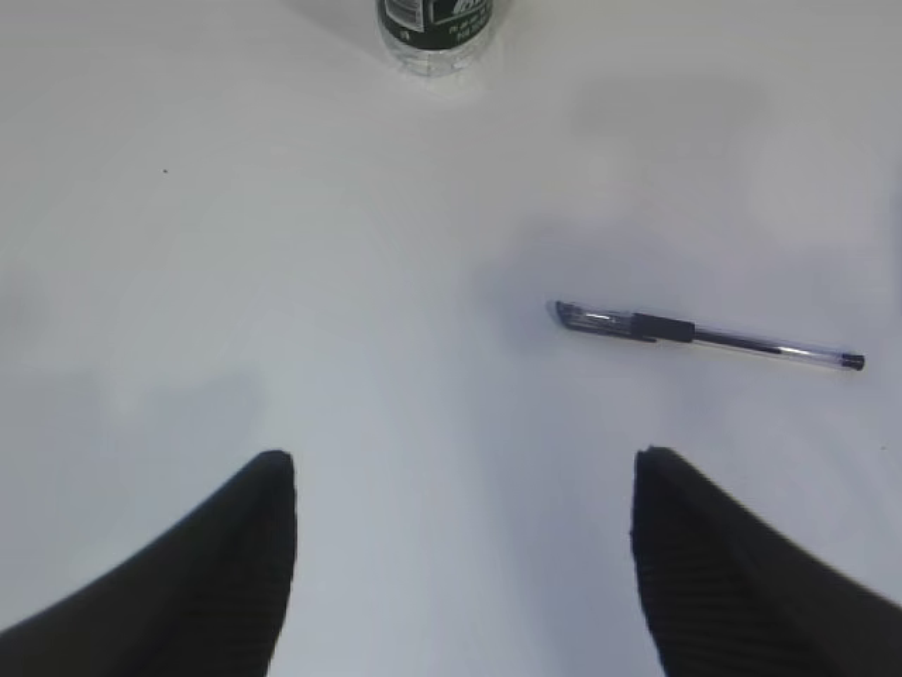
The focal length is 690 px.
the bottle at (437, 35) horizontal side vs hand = left
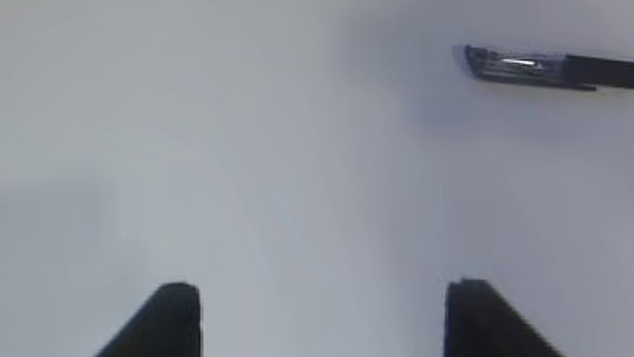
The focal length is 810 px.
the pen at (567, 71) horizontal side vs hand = right
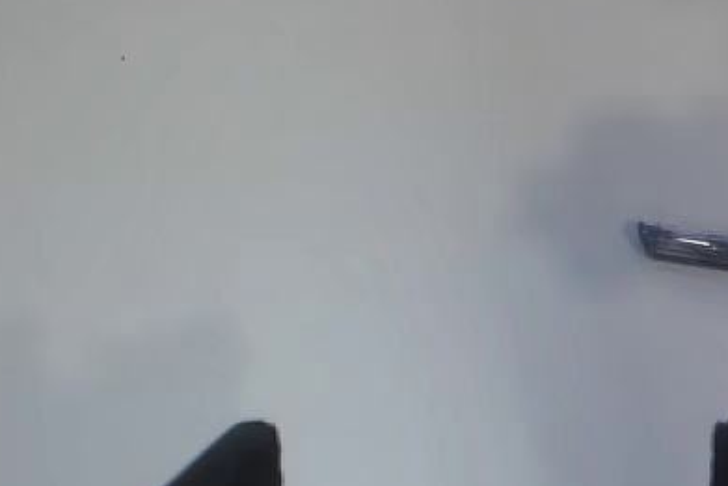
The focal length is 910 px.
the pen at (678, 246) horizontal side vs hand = right
